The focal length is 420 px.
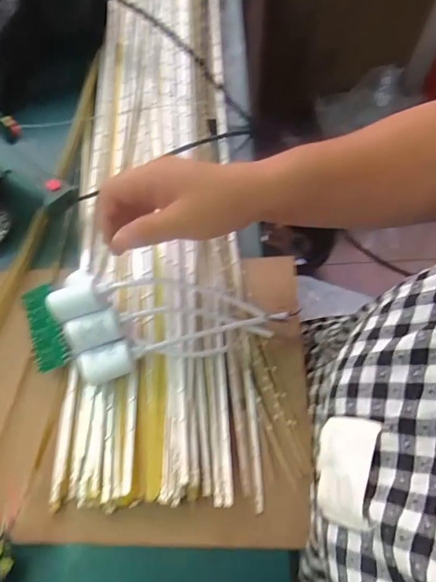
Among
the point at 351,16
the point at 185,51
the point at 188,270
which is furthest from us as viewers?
the point at 351,16

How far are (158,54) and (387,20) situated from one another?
3.443 ft

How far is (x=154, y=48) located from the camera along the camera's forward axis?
533 mm

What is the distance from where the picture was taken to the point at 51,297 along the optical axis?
337 mm

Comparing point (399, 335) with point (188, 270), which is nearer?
point (399, 335)

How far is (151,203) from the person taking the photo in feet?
1.02

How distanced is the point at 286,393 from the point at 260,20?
41.95 inches

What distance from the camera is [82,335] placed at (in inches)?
13.27

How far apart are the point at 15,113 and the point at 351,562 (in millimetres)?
606

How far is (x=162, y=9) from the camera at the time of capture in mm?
563

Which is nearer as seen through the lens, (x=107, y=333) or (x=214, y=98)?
(x=107, y=333)

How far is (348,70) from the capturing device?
143.9cm

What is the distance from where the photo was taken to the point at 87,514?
32.4cm

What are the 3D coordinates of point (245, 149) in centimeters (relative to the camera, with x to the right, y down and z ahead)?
(2.8, -15.4, 49.8)

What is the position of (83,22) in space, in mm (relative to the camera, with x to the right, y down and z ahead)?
(-162, -311, 519)

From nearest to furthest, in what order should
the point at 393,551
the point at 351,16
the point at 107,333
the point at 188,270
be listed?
the point at 393,551, the point at 107,333, the point at 188,270, the point at 351,16

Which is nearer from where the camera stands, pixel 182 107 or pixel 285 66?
pixel 182 107

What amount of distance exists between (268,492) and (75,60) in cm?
53.8

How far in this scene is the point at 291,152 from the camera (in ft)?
1.10

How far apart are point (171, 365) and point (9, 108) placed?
1.391 ft

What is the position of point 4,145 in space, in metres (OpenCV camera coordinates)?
(-0.217, -0.145, 0.421)

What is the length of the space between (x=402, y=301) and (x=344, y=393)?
6.2 centimetres

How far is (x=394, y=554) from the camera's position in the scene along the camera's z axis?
0.19 metres
